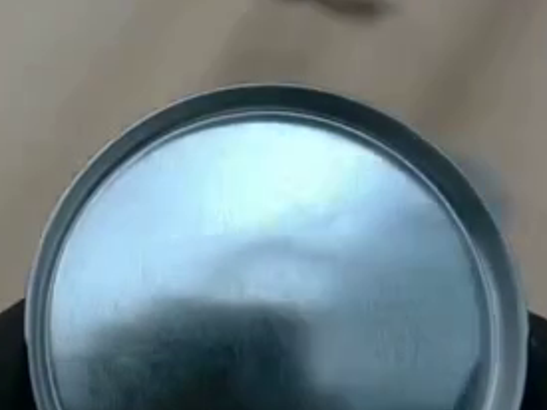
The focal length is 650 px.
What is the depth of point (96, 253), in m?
0.092
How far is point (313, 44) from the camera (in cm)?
40.0
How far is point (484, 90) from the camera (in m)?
0.368
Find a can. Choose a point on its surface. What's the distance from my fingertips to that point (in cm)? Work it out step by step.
Where the fingertips would meet: at (278, 330), depth ≈ 11.0 cm
Can: at (279, 317), depth ≈ 9.0 cm
Ahead = object depth - fingertip depth = 9.0 - 11.0 = -2.0 cm
Right of the fingertips ≈ -0.2 cm
Down from the fingertips ≈ -0.5 cm
Distance = sqrt(ahead^2 + right^2 + down^2) = sqrt((-2.0)^2 + (-0.2)^2 + (-0.5)^2) = 2.1 cm
